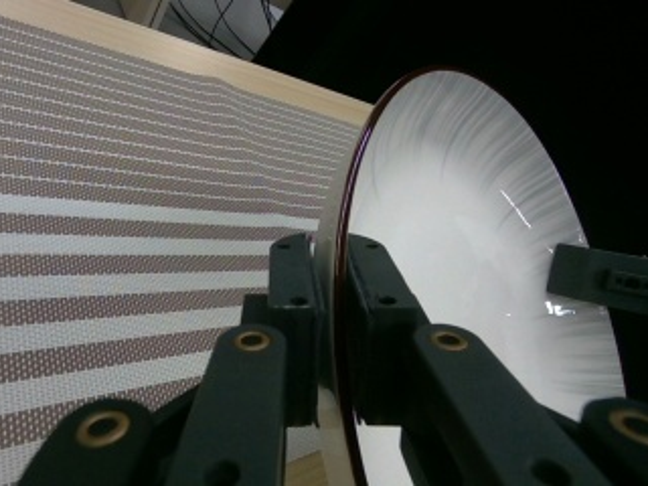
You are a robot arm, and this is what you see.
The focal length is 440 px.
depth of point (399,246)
around 16.6 centimetres
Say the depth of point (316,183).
around 38.0 centimetres
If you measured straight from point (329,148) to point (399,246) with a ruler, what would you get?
around 28.7 centimetres
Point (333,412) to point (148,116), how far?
around 27.2 centimetres
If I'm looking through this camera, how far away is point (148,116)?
around 29.3 centimetres
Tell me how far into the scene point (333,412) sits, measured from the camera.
around 8.1 centimetres
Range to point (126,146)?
around 26.2 centimetres
